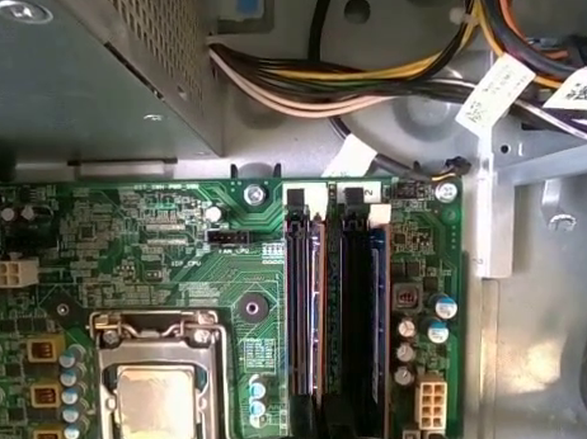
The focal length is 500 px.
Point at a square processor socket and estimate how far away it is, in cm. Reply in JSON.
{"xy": [156, 414], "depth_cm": 19.6}
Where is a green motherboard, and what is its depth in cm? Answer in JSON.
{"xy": [71, 334], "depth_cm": 19.8}
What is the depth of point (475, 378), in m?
0.210
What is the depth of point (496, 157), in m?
0.193
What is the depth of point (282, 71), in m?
0.180
